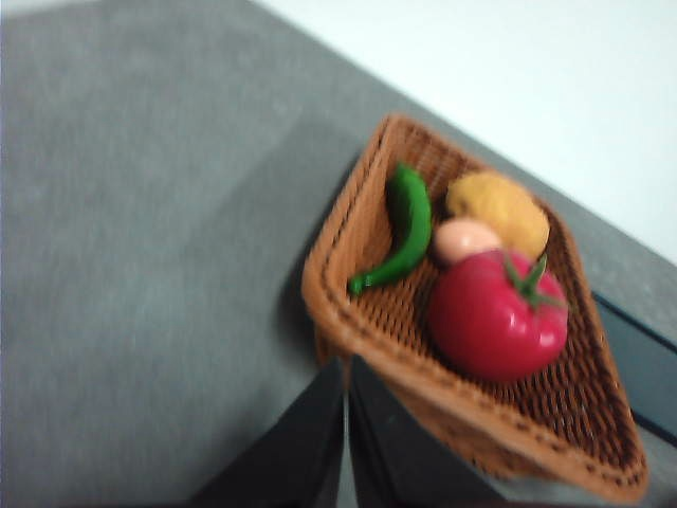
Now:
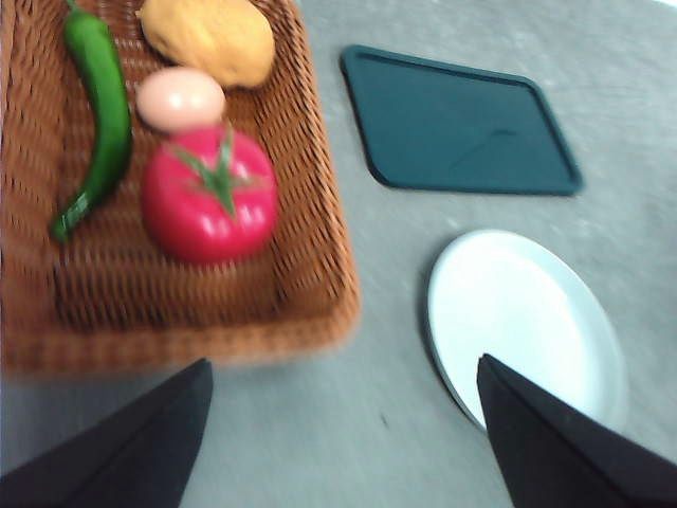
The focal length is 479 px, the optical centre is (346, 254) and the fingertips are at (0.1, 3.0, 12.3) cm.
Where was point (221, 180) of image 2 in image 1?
[530, 289]
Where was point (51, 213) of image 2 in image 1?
[353, 272]
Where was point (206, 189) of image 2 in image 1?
[515, 291]
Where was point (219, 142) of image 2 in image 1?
[528, 265]
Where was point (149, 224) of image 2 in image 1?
[423, 318]
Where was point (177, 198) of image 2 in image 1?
[486, 287]
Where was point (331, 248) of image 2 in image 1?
[609, 406]
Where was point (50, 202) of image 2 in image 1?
[354, 266]
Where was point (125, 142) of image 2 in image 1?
[421, 254]
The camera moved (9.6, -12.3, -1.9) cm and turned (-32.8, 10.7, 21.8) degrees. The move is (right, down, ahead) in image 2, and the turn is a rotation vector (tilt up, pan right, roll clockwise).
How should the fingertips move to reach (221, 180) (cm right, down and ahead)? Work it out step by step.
In image 1: (530, 289)
Lens distortion: small
With the camera's turn undone = (530, 289) rotated by (32.8, -10.7, -21.8) degrees = (398, -62)
Parallax in y = -62 - 180 = -242 px
Pixels from centre = -62 - 254 = -316 px
Depth = (focal length × move down - pixels from centre × move ahead) / parallax = (479 × (-12.3) - (-316) × (-1.9)) / (-242) = (-5891.7 - 600.4) / (-242) = -6492.1 / (-242) = 26.8 cm
Right of the camera = (x - centre x) × depth / focal length = (221 - 346) × 26.8 / 479 = -7.0 cm
Down from the camera = (y - centre y) × depth / focal length = (180 - 254) × 26.8 / 479 = -4.1 cm
Offset = (right, down, depth) - fingertips = (-7.0, -4.1, 26.8) - (0.1, 3.0, 12.3) = (-7.1, -7.1, 14.5) cm
Between the fingers? no
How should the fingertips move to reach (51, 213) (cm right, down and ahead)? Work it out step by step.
In image 1: (353, 272)
Lens distortion: small
With the camera's turn undone = (353, 272) rotated by (32.8, -10.7, -21.8) degrees = (204, -10)
Parallax in y = -10 - 213 = -223 px
Pixels from centre = -10 - 254 = -264 px
Depth = (focal length × move down - pixels from centre × move ahead) / parallax = (479 × (-12.3) - (-264) × (-1.9)) / (-223) = (-5891.7 - 501.6) / (-223) = -6393.3 / (-223) = 28.7 cm
Right of the camera ≈ -17.5 cm
Down from the camera ≈ -2.5 cm
Offset = (right, down, depth) - fingertips = (-17.5, -2.5, 28.7) - (0.1, 3.0, 12.3) = (-17.6, -5.5, 16.4) cm
Between the fingers? no
